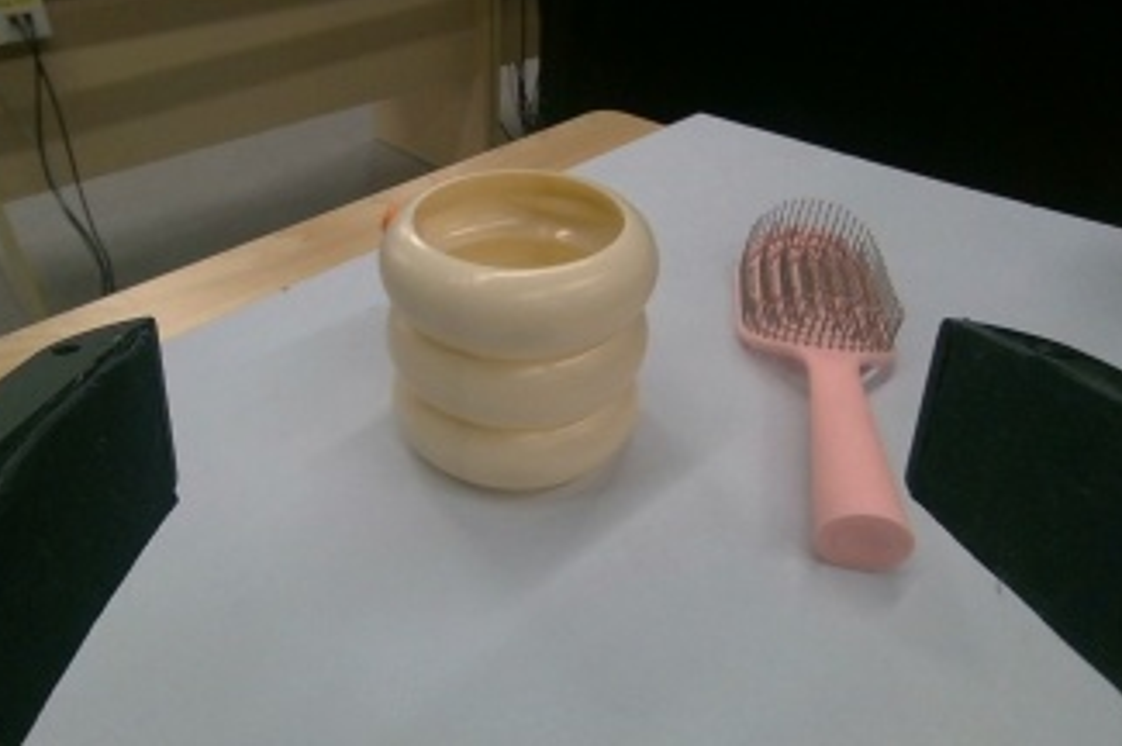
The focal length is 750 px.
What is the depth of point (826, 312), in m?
0.36
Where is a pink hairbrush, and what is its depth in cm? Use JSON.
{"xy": [816, 298], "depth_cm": 37.2}
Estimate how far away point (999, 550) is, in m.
0.08
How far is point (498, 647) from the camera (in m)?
0.25
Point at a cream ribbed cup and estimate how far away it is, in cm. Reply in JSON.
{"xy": [498, 374], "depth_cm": 26.3}
